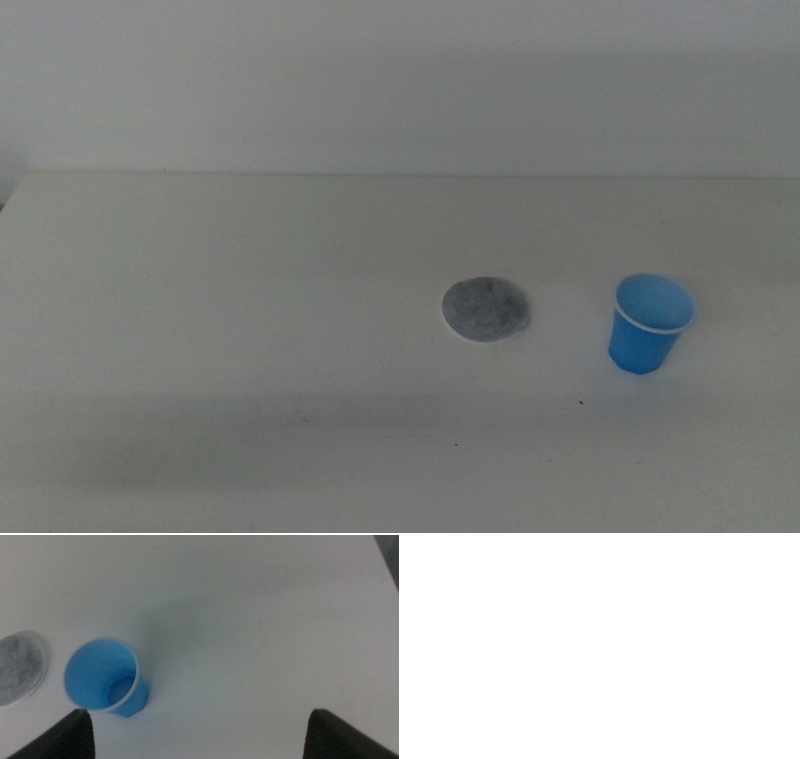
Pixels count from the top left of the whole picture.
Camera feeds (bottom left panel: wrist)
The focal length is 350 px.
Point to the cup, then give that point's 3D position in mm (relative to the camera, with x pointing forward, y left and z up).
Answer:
(107,678), at (360, 96, -33)

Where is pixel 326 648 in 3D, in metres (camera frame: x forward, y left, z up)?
(0.371, -0.130, -0.002)

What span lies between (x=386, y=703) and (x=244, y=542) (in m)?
0.242

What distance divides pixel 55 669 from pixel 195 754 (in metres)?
0.190

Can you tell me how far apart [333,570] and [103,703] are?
11.65 inches

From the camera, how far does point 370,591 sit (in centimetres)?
39.4

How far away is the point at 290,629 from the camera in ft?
1.263

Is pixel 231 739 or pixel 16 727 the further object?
pixel 16 727

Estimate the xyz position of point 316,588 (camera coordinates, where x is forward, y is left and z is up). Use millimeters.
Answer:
(404, -131, 66)

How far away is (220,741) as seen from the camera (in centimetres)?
34.2

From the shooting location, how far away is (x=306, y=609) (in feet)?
1.292

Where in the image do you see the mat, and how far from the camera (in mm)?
[10,670], 399 mm

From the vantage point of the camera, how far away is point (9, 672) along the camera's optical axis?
39.8 centimetres

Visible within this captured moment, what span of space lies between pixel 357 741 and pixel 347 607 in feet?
1.061

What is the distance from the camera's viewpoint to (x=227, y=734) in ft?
1.130

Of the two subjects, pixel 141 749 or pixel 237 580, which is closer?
pixel 141 749

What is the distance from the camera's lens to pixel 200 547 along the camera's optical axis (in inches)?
17.69

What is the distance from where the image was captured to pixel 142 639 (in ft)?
1.312

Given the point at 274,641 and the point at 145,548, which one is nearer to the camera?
the point at 274,641
